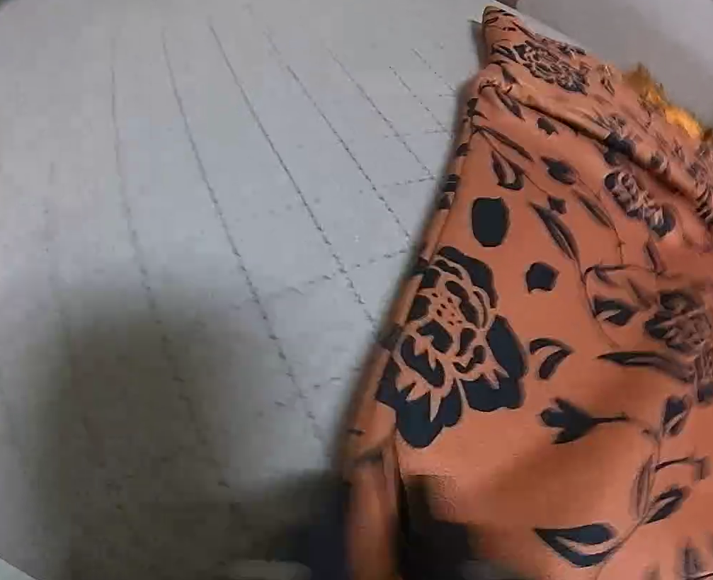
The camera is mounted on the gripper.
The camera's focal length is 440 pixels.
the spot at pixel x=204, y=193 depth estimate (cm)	16.2
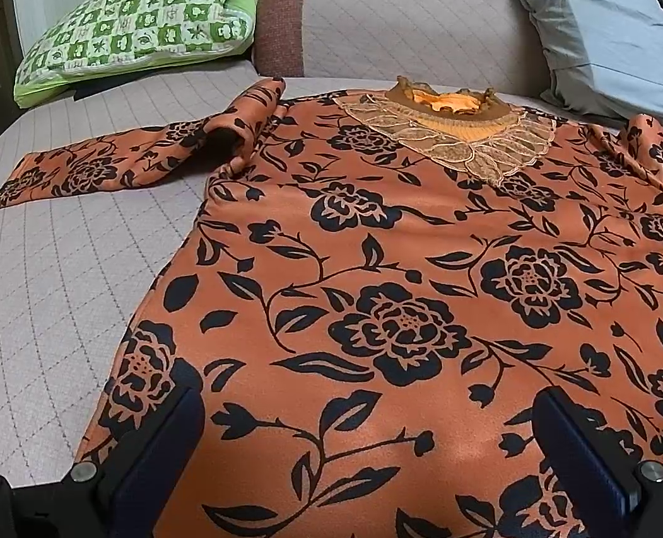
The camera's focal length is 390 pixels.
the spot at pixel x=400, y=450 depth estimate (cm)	15.5
